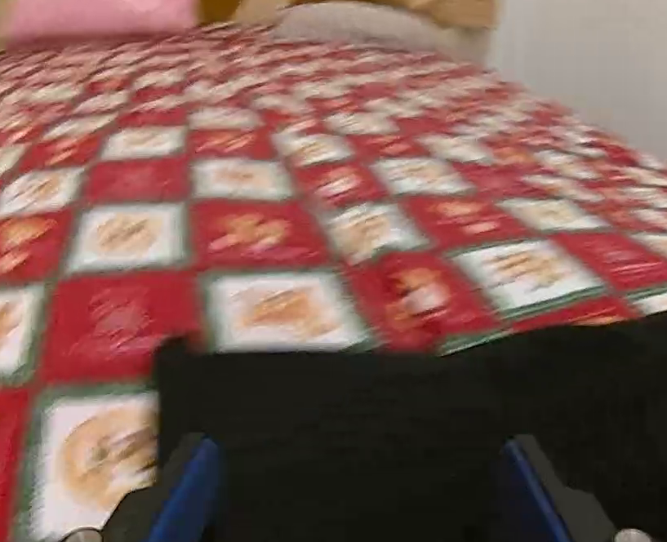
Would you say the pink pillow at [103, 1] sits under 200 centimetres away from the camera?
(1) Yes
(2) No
(1)
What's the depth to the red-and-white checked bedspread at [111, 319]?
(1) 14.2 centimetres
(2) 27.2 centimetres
(2)
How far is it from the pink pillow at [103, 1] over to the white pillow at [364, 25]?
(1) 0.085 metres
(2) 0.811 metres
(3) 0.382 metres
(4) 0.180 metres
(2)
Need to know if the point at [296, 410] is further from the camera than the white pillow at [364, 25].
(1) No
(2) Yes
(1)
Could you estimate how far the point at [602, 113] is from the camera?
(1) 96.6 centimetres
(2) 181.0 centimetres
(2)
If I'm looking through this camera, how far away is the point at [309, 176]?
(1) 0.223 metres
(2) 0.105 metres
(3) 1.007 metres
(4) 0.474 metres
(4)
